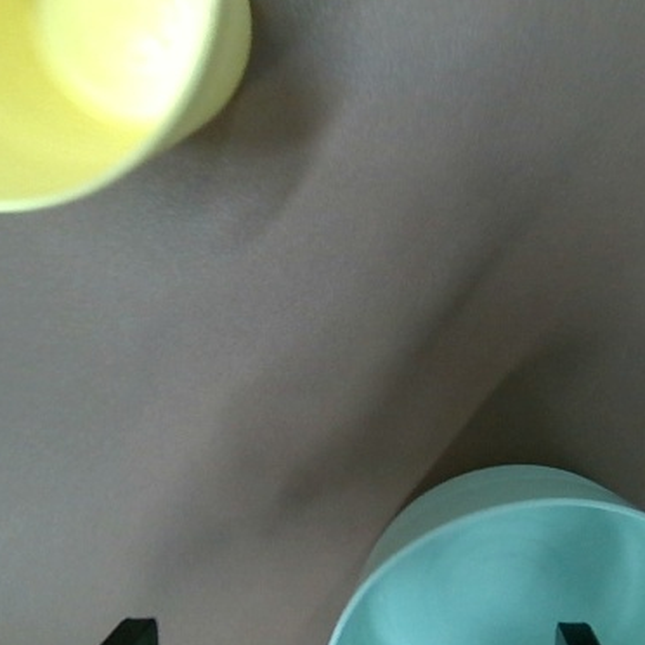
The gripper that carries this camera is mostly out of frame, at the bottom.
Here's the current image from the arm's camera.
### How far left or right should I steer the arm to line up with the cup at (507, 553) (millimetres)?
Right by 44 mm

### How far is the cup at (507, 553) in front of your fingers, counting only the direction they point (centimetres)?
5.2 cm

